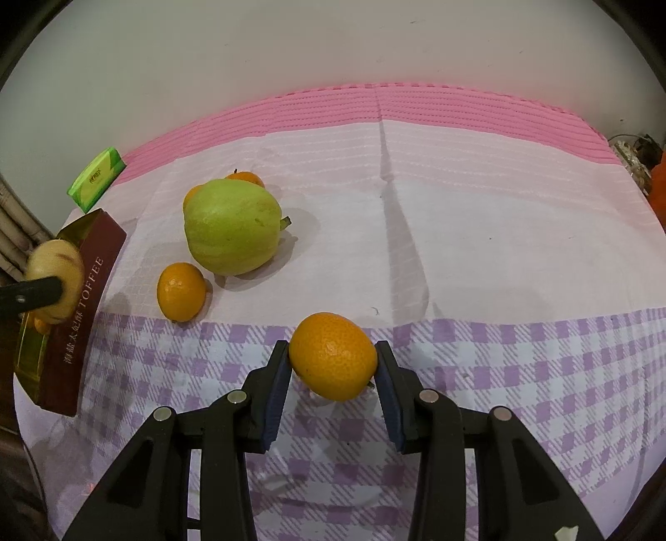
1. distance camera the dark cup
no dark cup in this image
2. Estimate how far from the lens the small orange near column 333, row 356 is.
94mm
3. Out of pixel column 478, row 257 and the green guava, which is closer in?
the green guava
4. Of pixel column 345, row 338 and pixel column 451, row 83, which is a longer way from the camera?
pixel column 451, row 83
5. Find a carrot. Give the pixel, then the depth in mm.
carrot not found
